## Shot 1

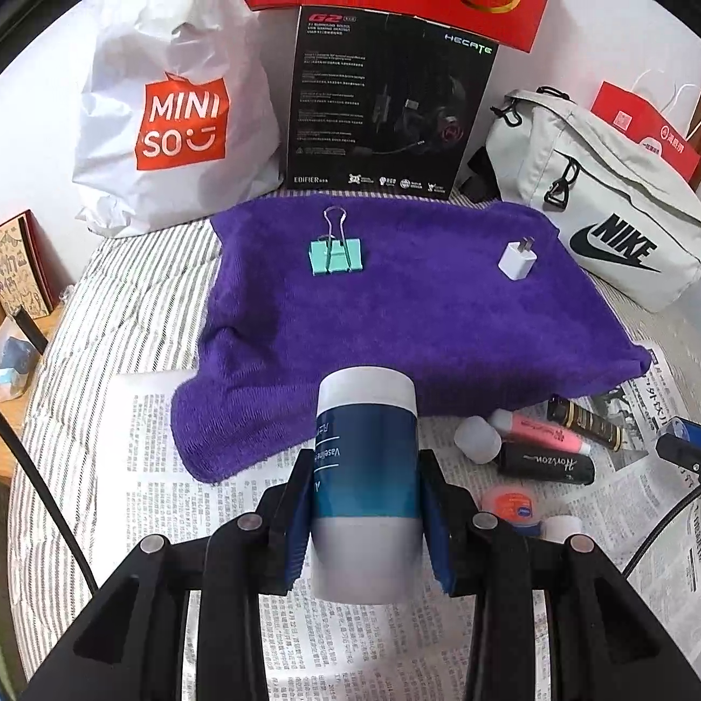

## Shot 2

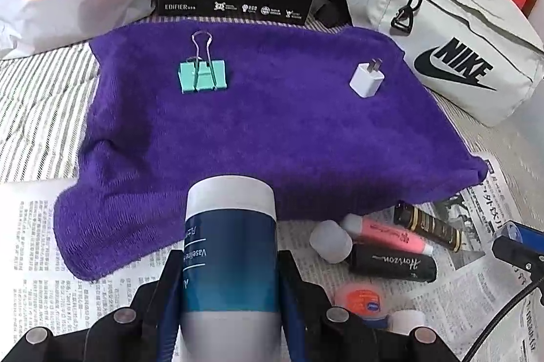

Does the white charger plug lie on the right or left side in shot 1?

Right.

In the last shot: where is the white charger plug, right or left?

Right.

